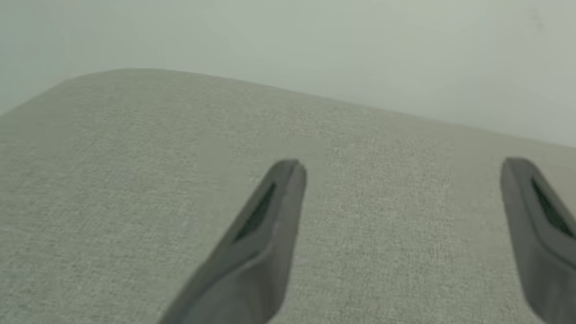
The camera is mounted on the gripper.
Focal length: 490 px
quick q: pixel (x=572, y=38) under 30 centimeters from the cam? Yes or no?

No.

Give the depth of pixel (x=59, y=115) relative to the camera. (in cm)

Roughly 38.6 centimeters from the viewpoint.

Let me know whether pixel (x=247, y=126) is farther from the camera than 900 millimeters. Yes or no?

No.

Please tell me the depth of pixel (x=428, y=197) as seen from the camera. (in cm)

Pixel (x=428, y=197) sits about 31.4 centimeters away.

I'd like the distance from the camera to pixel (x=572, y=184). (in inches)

Looks like 13.7 inches.

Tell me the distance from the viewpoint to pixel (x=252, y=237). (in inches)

It's about 3.4 inches away.

